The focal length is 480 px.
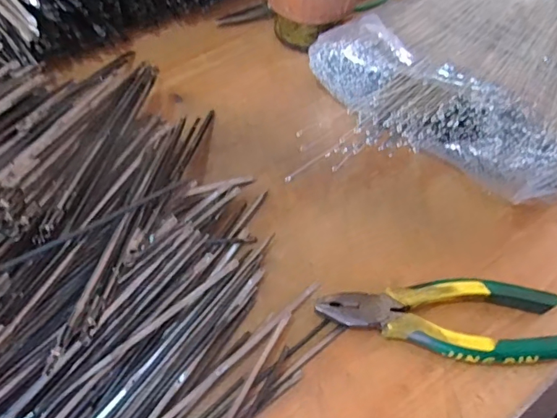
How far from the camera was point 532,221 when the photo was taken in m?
0.37

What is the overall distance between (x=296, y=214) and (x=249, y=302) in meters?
0.08

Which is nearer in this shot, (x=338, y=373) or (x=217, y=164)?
(x=338, y=373)

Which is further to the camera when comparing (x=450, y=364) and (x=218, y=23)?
(x=218, y=23)

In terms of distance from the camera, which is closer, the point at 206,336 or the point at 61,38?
the point at 206,336

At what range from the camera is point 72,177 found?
295 millimetres

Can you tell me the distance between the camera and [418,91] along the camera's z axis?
1.172 ft

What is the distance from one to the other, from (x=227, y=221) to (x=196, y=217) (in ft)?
0.08

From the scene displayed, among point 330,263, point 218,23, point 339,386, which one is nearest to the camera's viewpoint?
point 339,386

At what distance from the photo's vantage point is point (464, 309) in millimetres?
318

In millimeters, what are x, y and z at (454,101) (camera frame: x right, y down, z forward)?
(121, -73, 336)

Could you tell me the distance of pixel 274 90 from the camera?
443mm

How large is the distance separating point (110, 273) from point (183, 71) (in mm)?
241

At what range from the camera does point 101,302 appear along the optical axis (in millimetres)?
265

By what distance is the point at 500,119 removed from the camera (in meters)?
0.33

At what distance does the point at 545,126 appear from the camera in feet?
1.05

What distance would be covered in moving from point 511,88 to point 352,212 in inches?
5.45

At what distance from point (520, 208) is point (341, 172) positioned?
0.14 meters

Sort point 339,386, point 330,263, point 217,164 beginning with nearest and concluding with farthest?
point 339,386 → point 330,263 → point 217,164

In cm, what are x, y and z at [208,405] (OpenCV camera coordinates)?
(-4.3, 11.9, 28.0)

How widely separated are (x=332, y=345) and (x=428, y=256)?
102 mm

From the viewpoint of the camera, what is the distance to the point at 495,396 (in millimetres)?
290

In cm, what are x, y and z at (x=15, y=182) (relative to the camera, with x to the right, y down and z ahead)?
(-14.8, -1.4, 26.7)
